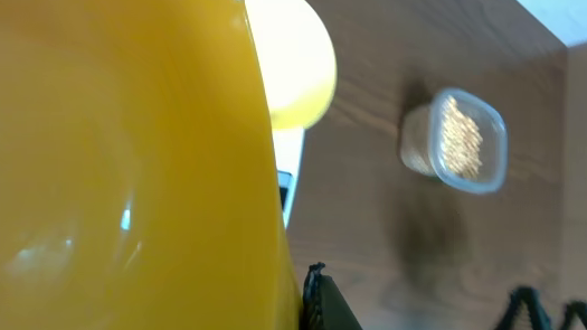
From the camera, how far is the point at (461,153)? Answer: 479 mm.
What is the depth value of the point at (420,289)? Answer: 500 mm.
Say how much deeper the point at (523,163) sits than the point at (443,17). Answer: 139 mm.
Check: the point at (408,87) nearer than 1000 mm to camera? Answer: Yep.
Tell me how far into the scene the point at (566,232) sits, measured from the camera. Answer: 771 mm.
Estimate how far from the lens the point at (299,118) is. Answer: 305 mm.
